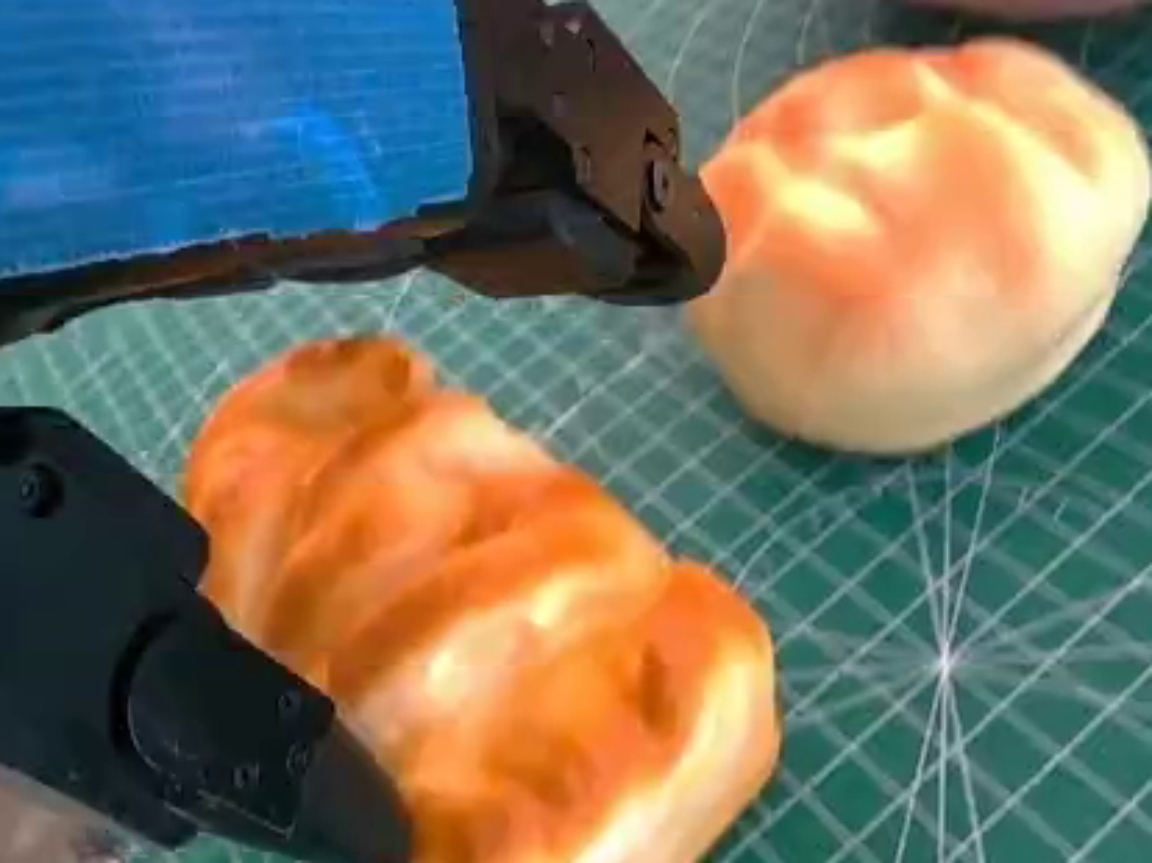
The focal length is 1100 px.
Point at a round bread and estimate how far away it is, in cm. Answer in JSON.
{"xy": [925, 232], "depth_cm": 16.6}
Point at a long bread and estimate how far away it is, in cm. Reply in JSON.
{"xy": [466, 636], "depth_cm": 13.4}
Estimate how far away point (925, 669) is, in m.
0.164
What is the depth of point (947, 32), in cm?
26.3
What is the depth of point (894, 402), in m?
0.175
